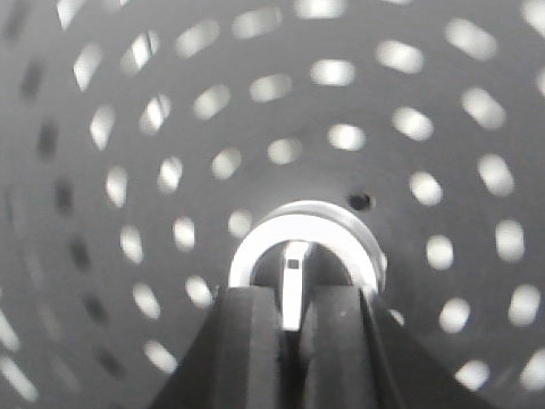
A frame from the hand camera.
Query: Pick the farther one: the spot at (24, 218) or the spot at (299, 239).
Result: the spot at (24, 218)
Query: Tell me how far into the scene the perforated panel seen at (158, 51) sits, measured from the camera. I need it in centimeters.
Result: 13.8 cm
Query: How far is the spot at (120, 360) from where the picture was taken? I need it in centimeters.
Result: 16.0 cm
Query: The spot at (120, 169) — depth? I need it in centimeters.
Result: 14.9 cm
